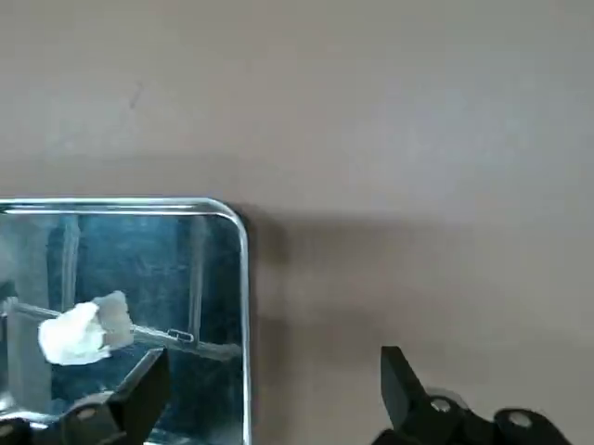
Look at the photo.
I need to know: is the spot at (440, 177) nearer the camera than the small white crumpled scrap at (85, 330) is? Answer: Yes
